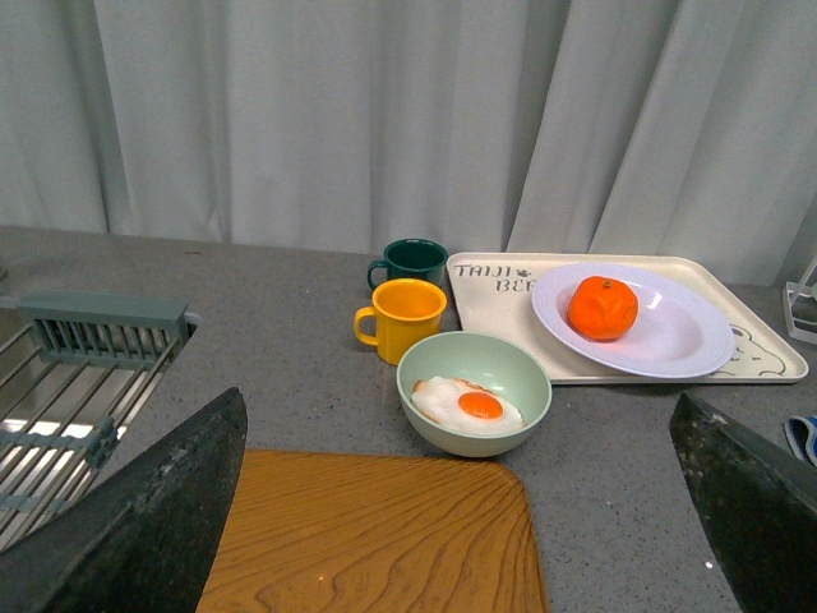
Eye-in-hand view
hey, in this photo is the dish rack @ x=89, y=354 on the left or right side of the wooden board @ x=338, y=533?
Left
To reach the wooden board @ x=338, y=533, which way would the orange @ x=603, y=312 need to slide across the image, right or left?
Left
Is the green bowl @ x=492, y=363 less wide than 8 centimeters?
No
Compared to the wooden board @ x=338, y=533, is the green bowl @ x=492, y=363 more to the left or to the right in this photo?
Right
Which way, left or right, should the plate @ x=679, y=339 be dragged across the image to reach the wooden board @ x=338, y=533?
Left
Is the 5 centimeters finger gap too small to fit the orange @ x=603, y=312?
Yes
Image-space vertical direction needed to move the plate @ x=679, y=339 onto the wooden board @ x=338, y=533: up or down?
Down
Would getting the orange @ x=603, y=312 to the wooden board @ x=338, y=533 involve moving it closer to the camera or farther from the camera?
Closer
